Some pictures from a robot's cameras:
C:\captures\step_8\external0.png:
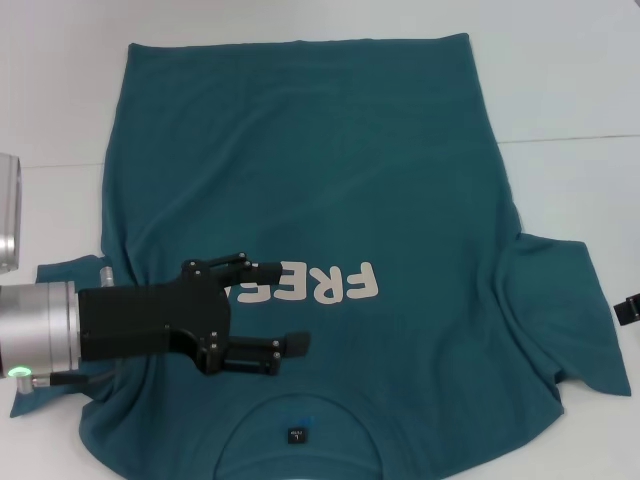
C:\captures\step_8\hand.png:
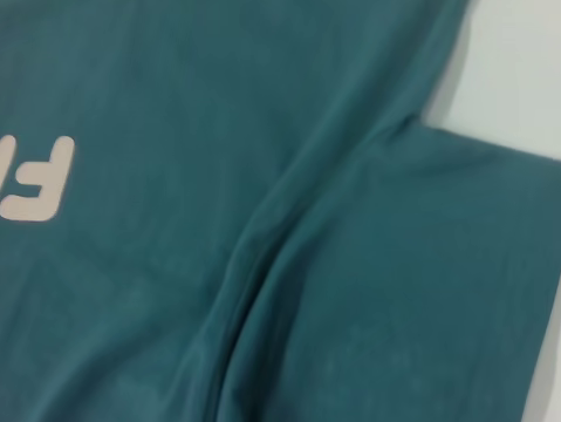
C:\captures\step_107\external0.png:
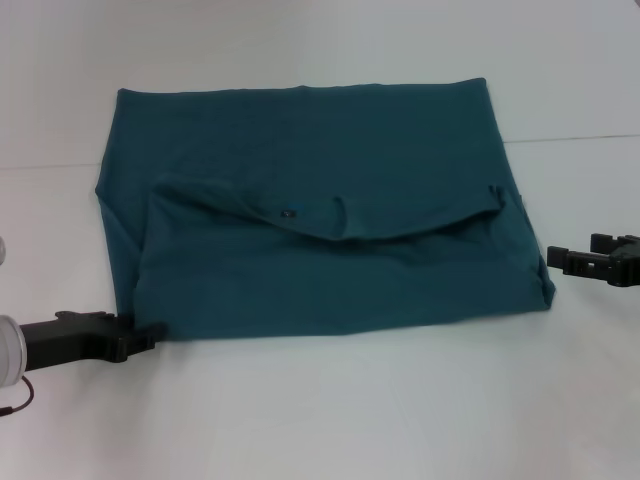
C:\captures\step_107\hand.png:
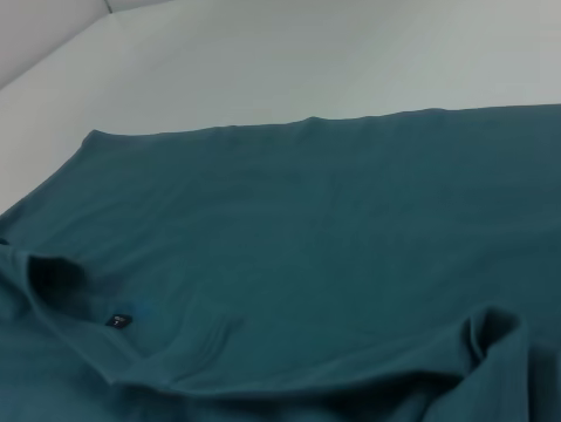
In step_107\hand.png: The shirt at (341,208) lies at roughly 49.3 centimetres from the camera.
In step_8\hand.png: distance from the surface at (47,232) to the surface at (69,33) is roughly 11.9 centimetres
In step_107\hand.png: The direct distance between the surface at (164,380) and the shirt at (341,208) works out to 17.2 centimetres.
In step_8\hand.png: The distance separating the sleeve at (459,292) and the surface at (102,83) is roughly 21.6 centimetres.
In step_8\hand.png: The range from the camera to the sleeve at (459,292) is 28.5 centimetres.
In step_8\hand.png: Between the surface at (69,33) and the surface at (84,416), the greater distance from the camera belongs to the surface at (69,33).
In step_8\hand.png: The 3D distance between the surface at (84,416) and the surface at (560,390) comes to 19.5 centimetres.
